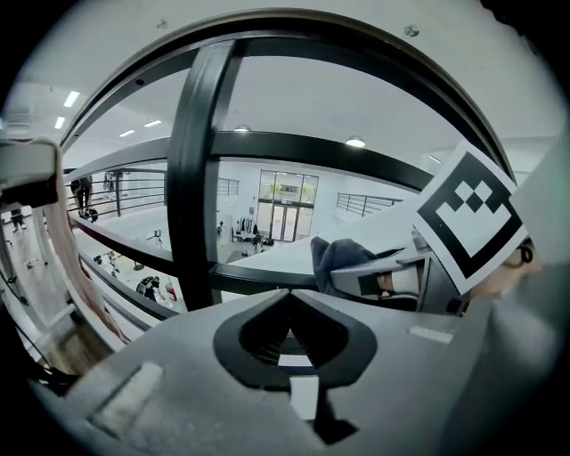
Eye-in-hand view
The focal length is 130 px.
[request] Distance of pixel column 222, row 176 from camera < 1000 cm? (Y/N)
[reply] Y
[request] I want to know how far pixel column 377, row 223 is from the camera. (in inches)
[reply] I'd say 65.8 in.
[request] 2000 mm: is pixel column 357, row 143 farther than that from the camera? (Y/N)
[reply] Y
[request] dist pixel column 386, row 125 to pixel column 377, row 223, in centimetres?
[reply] About 330.5 cm.
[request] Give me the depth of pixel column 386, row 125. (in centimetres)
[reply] I'd say 271.4 cm.
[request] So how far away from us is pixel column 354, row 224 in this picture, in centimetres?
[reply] The camera is 169.1 cm from pixel column 354, row 224.
